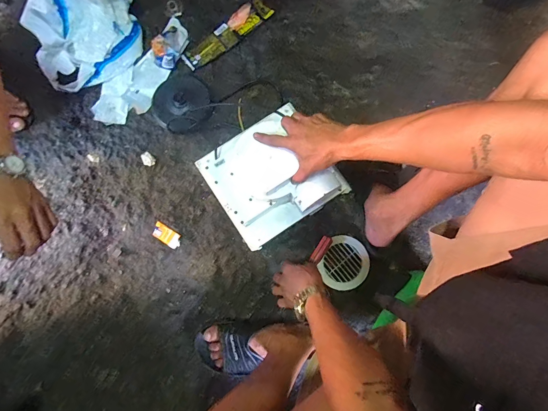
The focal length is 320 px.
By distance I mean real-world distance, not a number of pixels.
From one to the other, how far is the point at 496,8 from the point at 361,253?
30.14 inches

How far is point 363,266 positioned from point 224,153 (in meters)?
0.40

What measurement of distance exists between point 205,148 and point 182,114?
0.327ft

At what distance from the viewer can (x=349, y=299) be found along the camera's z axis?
73.0 cm

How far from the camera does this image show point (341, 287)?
717mm

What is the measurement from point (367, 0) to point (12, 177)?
0.90 metres

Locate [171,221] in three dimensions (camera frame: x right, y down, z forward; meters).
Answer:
(-0.243, 0.038, 0.761)

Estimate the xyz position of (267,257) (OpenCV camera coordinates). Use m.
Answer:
(-0.015, 0.120, 0.740)

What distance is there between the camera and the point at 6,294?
72.6cm

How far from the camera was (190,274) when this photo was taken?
741 millimetres

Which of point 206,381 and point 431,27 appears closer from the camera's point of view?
point 206,381

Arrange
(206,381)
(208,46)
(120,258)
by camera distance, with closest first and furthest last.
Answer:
1. (206,381)
2. (120,258)
3. (208,46)

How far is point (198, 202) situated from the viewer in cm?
76.7

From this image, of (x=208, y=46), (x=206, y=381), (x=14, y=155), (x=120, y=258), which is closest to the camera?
(x=14, y=155)

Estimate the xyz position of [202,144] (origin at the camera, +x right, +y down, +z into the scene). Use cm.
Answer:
(-17.8, -15.3, 79.9)

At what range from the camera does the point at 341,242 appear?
721mm

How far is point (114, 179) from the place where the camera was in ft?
2.57

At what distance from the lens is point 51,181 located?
776 mm

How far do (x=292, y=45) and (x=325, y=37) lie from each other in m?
0.09

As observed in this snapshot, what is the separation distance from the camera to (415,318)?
1.387 ft

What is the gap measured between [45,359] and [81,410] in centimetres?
13.6

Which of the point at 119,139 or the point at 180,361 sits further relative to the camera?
the point at 119,139
